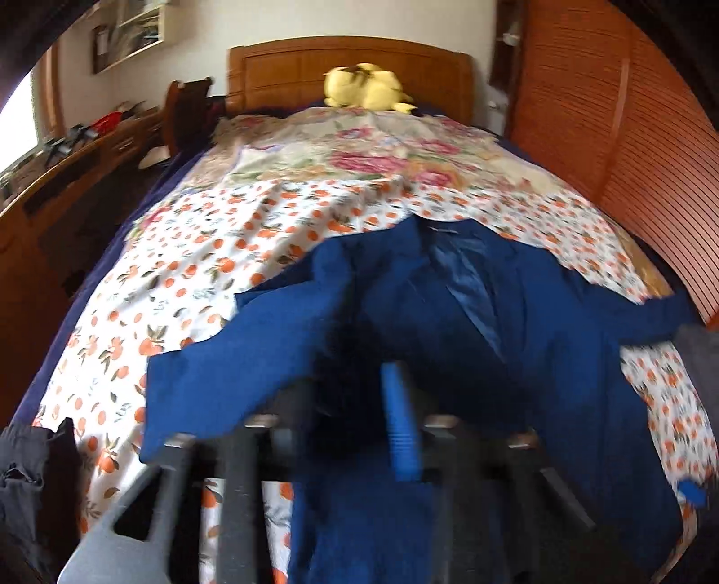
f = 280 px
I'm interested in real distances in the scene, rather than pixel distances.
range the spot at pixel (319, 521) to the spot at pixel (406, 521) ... 6.6 centimeters.
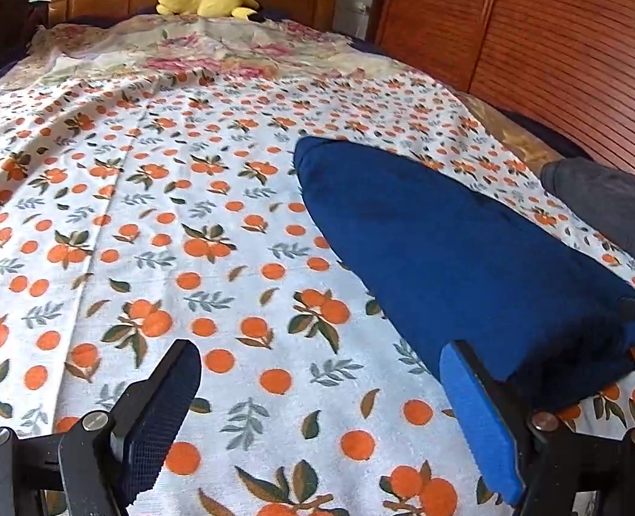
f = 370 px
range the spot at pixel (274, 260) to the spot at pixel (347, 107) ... 49.9 centimeters.
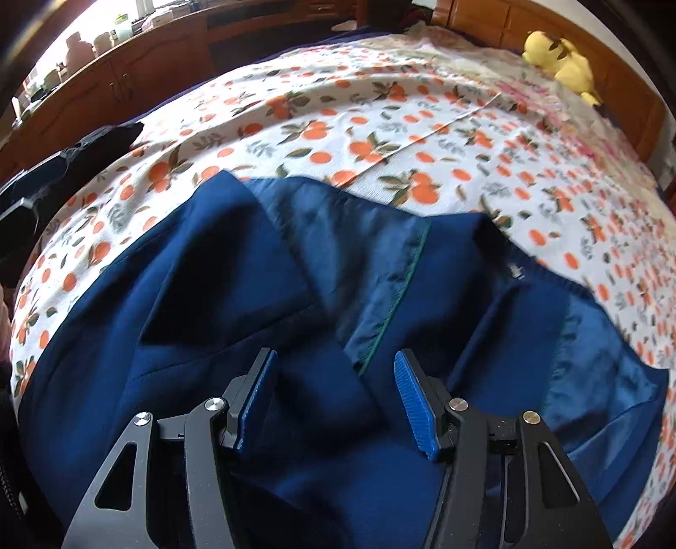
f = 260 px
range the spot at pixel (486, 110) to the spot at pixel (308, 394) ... 55.9 centimeters.
